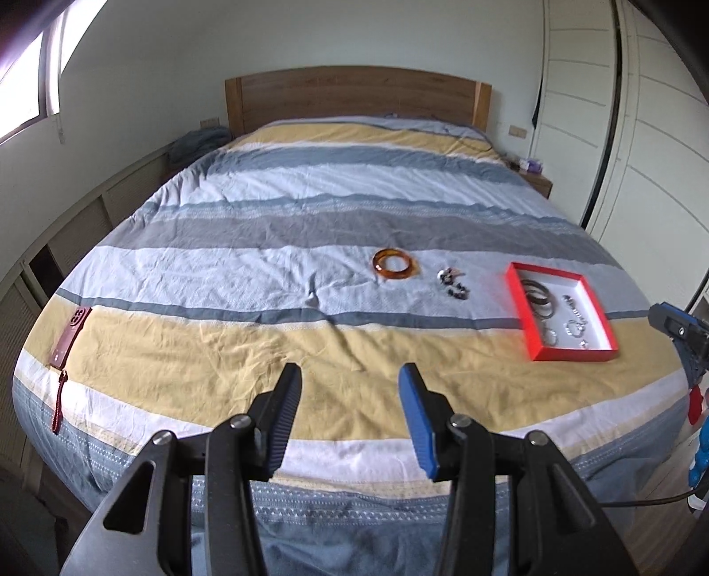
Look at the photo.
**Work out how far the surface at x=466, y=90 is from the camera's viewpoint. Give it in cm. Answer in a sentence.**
From the viewpoint of this photo, the surface at x=466, y=90 is 133.8 centimeters away.

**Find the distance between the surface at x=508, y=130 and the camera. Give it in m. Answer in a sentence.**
In camera coordinates, the surface at x=508, y=130 has a depth of 1.554 meters.

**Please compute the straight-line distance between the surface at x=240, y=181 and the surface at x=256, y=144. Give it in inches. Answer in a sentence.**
The distance separating the surface at x=240, y=181 and the surface at x=256, y=144 is roughly 22.6 inches.

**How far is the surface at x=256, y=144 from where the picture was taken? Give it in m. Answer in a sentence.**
The surface at x=256, y=144 appears at a camera distance of 1.234 meters.

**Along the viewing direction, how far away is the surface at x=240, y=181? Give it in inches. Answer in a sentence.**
The camera sees the surface at x=240, y=181 at a depth of 33.4 inches.

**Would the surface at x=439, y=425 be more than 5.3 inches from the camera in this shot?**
no

